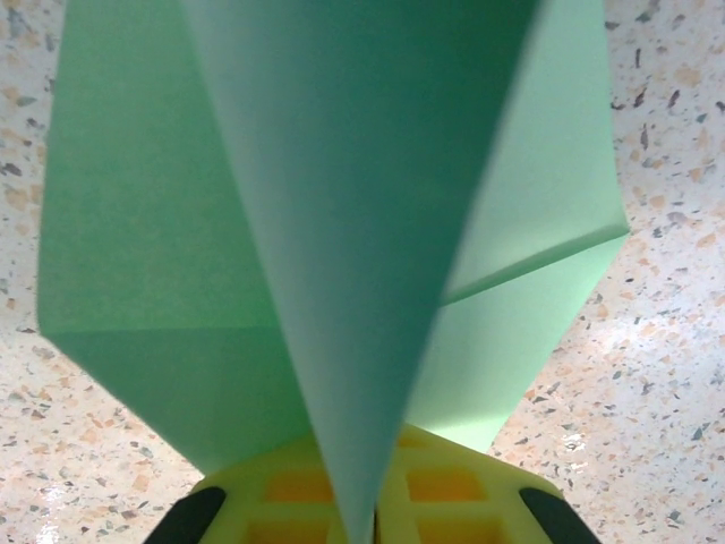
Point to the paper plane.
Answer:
(340, 227)

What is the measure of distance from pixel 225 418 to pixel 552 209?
78 mm

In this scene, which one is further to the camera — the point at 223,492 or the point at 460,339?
the point at 460,339

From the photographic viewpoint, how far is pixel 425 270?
84 mm

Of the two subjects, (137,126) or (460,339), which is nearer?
(137,126)

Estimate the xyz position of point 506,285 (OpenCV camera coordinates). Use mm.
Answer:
(29, 2, 90)

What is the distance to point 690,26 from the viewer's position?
0.07 m

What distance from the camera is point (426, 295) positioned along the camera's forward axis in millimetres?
87

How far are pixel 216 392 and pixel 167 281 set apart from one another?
0.03 meters

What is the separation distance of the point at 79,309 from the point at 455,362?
75mm

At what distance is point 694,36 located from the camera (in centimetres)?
7.3

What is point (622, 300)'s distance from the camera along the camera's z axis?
9.4 cm

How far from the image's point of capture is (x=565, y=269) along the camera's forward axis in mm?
90

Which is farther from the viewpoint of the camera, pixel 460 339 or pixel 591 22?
pixel 460 339

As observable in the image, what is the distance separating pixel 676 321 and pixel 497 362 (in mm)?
41

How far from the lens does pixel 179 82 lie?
6.8 centimetres

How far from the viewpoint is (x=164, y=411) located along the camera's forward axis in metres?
0.09

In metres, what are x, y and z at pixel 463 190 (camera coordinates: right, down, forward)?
(0.018, -0.015, 0.080)
